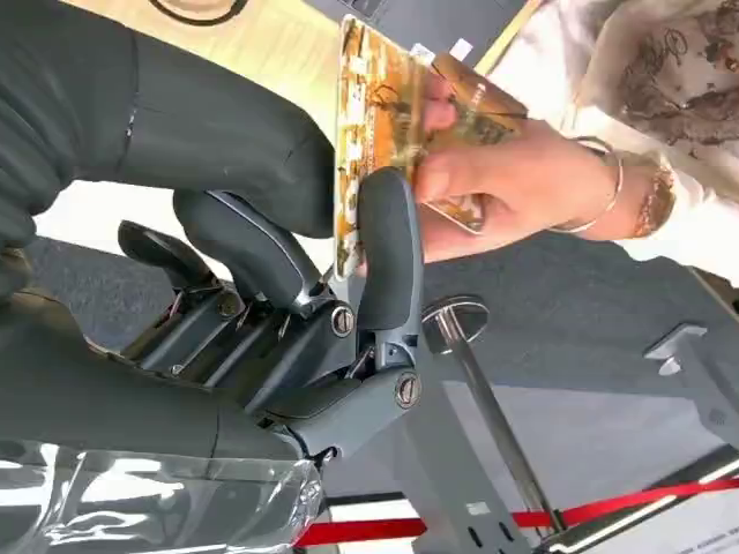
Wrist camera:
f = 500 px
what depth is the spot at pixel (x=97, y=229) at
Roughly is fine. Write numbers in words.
forty-five centimetres
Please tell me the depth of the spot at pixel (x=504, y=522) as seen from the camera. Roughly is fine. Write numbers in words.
one hundred sixteen centimetres
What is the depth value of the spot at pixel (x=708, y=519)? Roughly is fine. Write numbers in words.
five hundred forty-three centimetres
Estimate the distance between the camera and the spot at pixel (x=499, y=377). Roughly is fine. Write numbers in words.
two hundred sixty-seven centimetres
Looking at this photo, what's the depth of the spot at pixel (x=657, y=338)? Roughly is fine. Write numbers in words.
two hundred eighty-eight centimetres
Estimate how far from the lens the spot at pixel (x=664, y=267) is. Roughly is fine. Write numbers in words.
two hundred thirty-two centimetres
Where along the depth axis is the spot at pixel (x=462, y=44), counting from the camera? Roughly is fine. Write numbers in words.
forty-two centimetres
